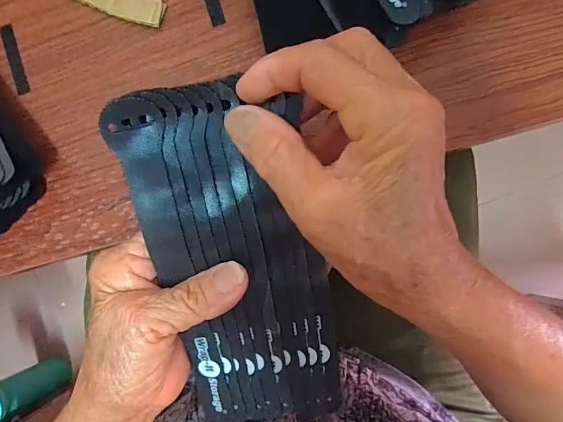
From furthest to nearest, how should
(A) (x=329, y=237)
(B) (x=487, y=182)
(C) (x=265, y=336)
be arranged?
(B) (x=487, y=182) → (C) (x=265, y=336) → (A) (x=329, y=237)

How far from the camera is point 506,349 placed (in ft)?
0.589

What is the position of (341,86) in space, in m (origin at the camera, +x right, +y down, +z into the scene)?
(0.022, -0.046, 0.150)

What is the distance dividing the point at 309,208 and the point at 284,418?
0.195 meters

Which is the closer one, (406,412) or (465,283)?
(465,283)

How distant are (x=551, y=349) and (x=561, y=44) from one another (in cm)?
19.6

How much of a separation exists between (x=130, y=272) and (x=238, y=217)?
60 mm

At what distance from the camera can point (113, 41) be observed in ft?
0.918

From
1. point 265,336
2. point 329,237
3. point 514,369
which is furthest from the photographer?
point 265,336

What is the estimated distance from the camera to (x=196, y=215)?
19.3 centimetres

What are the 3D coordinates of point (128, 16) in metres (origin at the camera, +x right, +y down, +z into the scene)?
(-0.110, -0.139, 0.278)

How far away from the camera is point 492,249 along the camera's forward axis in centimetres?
88.3

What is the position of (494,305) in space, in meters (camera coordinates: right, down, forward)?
(0.089, 0.040, 0.177)

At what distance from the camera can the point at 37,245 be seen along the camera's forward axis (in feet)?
0.867

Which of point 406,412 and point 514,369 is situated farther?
point 406,412

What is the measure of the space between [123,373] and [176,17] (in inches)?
9.20

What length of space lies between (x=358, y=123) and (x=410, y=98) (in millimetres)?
19

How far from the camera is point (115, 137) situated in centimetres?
17.4

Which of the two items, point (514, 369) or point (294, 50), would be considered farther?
point (514, 369)

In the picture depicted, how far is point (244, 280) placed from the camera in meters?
0.194

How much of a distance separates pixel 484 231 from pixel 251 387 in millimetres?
791

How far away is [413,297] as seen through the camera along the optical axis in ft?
0.533

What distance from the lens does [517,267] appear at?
859 mm
